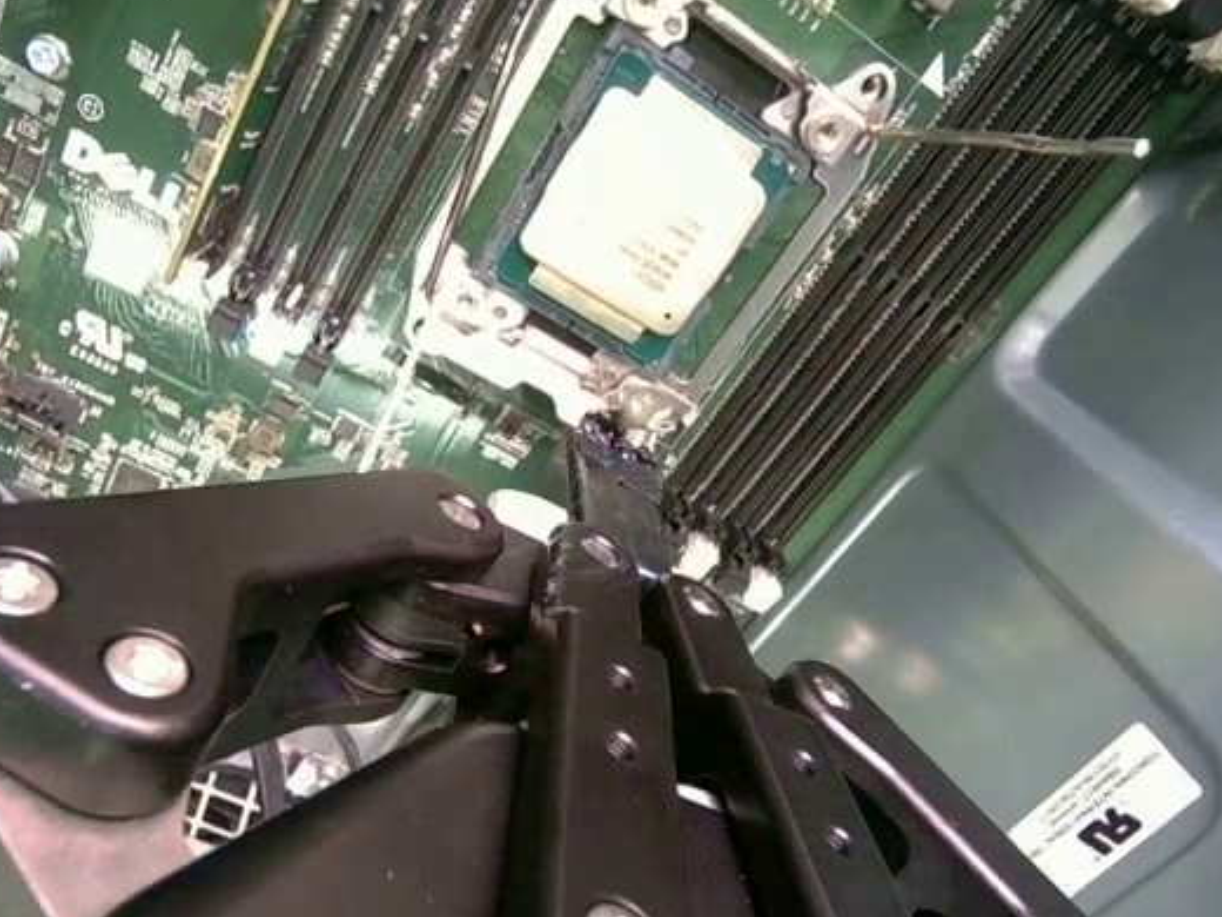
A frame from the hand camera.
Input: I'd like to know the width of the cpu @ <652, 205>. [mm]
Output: 43
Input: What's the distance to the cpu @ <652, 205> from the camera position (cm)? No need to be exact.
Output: 20
